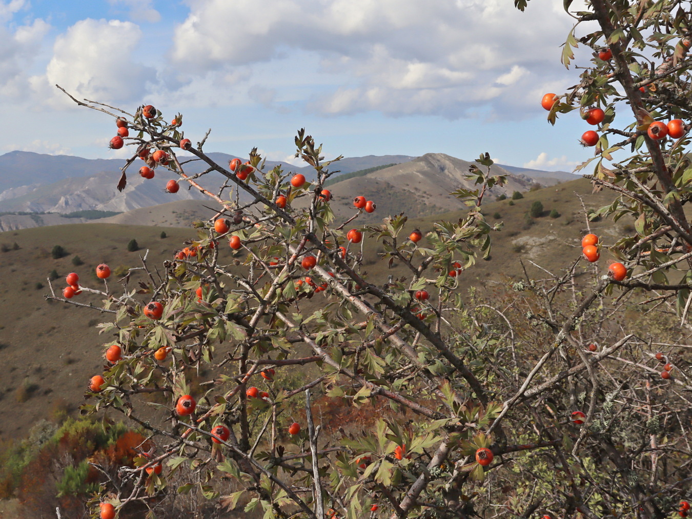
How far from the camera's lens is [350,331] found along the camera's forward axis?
214 cm

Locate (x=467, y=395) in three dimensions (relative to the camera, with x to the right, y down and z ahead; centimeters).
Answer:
(72, 80, 237)

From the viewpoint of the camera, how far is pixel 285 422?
20359 mm

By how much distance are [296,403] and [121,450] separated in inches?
488

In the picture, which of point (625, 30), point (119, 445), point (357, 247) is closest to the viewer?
point (625, 30)

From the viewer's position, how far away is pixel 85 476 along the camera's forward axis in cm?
1095

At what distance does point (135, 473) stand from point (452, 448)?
5.33 feet

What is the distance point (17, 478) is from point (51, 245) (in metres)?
66.1

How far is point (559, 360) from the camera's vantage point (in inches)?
246

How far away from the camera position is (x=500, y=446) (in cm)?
218

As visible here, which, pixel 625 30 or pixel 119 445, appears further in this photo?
pixel 119 445

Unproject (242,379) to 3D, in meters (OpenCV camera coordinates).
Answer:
(-0.53, 0.61, 2.05)

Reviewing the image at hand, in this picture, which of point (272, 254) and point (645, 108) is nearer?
point (272, 254)

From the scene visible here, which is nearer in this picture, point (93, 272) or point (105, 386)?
point (105, 386)

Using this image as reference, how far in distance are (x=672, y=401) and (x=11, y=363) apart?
5299 cm

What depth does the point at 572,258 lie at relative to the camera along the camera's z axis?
44.0 m

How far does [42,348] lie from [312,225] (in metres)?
53.0

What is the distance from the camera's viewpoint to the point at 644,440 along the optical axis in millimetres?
3801

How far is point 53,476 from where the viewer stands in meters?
10.9

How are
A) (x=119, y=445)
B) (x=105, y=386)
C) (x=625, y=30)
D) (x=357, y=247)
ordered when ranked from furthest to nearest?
(x=357, y=247)
(x=119, y=445)
(x=625, y=30)
(x=105, y=386)

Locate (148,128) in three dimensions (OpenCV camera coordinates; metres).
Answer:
(-1.10, -0.73, 2.23)

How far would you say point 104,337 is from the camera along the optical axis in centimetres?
4203

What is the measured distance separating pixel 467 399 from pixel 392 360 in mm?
664
